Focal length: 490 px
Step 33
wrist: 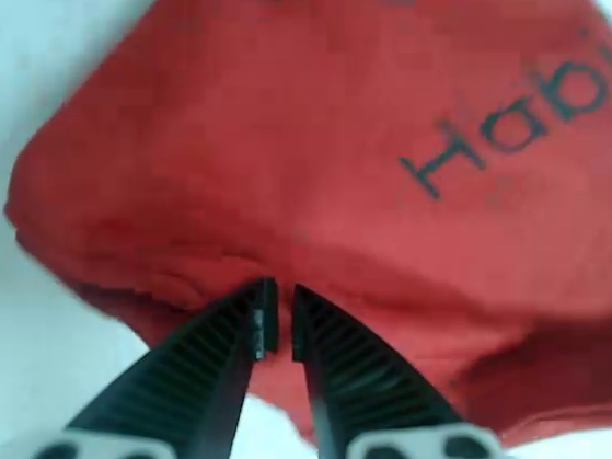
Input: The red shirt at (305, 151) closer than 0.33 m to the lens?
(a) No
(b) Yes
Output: (b) Yes
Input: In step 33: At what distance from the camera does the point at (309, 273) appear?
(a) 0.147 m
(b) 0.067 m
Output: (a) 0.147 m
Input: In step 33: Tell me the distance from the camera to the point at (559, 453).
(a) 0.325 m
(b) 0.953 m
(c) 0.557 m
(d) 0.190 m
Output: (d) 0.190 m
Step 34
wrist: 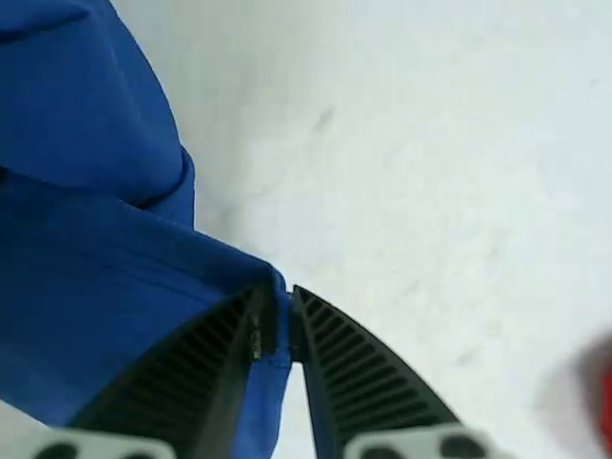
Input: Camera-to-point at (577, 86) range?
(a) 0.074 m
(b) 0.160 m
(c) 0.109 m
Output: (b) 0.160 m
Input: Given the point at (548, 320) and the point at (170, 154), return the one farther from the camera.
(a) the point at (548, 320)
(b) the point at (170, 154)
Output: (a) the point at (548, 320)
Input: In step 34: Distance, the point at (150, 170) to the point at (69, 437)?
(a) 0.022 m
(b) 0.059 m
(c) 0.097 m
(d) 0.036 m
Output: (c) 0.097 m
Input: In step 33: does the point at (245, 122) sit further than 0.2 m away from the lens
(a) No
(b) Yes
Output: (a) No
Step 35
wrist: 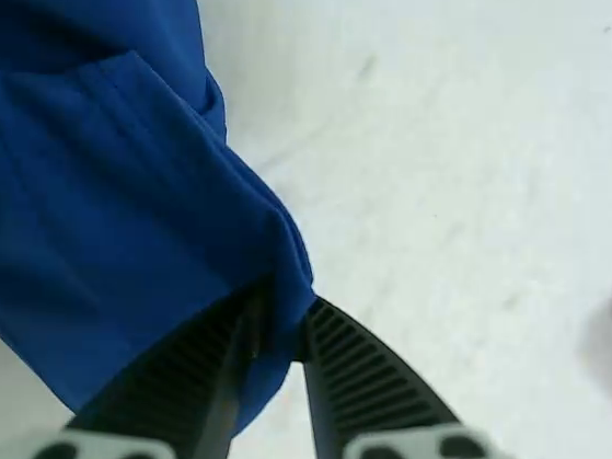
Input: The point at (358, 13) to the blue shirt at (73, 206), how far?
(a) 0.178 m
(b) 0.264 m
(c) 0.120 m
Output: (c) 0.120 m
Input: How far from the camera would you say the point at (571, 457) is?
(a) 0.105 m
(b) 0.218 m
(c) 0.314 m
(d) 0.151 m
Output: (b) 0.218 m
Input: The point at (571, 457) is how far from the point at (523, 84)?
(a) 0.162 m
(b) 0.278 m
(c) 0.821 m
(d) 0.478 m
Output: (a) 0.162 m
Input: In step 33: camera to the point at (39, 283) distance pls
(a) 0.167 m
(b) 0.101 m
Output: (a) 0.167 m
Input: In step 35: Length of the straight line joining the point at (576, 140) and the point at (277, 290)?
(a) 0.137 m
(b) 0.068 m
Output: (a) 0.137 m
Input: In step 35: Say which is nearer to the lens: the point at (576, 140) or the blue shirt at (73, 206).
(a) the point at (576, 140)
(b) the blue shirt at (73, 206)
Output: (b) the blue shirt at (73, 206)
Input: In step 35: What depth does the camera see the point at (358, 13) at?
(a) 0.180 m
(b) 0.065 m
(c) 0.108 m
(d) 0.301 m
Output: (a) 0.180 m
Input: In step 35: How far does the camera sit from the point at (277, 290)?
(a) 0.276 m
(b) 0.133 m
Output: (b) 0.133 m
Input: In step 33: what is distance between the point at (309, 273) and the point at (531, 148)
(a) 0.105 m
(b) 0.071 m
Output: (b) 0.071 m
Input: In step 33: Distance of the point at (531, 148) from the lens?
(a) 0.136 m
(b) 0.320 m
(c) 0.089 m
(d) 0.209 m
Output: (a) 0.136 m
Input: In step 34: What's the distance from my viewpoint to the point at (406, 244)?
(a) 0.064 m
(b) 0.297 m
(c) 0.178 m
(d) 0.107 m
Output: (c) 0.178 m
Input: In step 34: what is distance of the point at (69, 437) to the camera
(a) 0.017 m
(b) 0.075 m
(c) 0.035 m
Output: (b) 0.075 m
